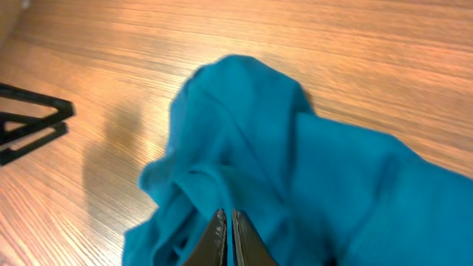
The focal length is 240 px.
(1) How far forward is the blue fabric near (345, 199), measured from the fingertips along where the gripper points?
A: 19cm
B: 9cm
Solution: B
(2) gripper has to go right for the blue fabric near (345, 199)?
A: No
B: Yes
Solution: B
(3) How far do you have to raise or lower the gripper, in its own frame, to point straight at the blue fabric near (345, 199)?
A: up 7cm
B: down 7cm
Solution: B
